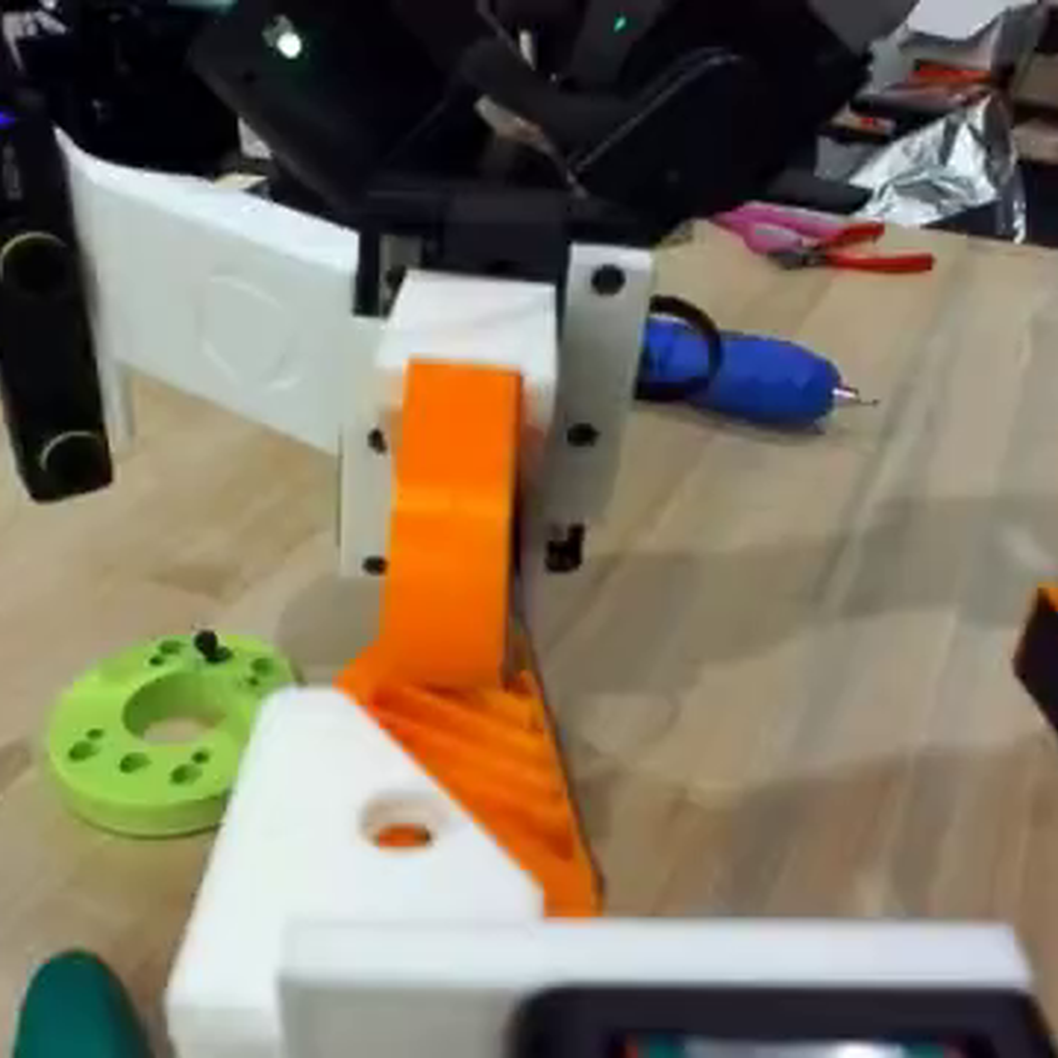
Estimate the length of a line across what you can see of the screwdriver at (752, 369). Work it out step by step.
True size ≈ 4.9 cm
Opposite edges: (743, 422), (759, 335)
Apparent size = sqrt((759 - 743)^2 + (422 - 335)^2) = 88 px
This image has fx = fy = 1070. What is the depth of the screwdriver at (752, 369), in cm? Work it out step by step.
Distance from the camera = focal length * true size / apparent size = 1070 * 4.9 / 88 = 59.6 cm
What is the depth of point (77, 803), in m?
0.35
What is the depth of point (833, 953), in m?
0.10
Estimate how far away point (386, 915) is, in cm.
11.8
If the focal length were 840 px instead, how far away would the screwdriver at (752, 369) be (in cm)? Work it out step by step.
Distance from the camera = focal length * true size / apparent size = 840 * 4.9 / 88 = 46.8 cm
